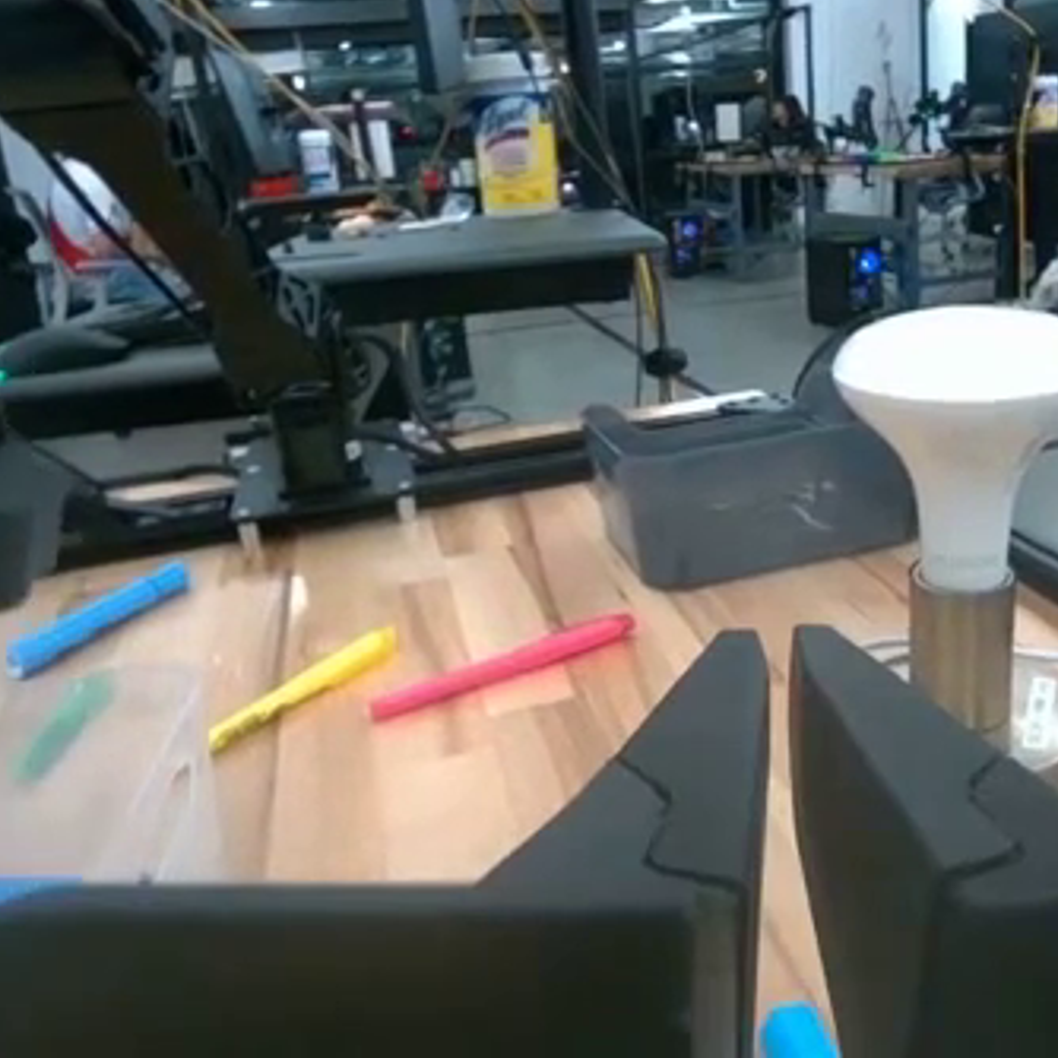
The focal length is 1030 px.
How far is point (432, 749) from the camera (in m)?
0.448
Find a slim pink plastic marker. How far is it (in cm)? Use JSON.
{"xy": [603, 631], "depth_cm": 52.5}
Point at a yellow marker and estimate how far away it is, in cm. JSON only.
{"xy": [369, 650], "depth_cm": 52.5}
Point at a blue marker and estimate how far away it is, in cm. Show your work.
Position in the image: (39, 647)
Edges: (10, 664), (188, 575)
Size in pixels = √((188 − 10)² + (664 − 575)²) = 199 px
Real size ≈ 11.0 cm
Distance from the camera = focal length × real size ÷ size in pixels = 1030 × 11.0 ÷ 199 = 56.9 cm
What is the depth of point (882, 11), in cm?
493.8
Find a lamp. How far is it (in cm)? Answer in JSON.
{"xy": [967, 378], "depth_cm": 33.5}
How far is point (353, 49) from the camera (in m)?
4.720
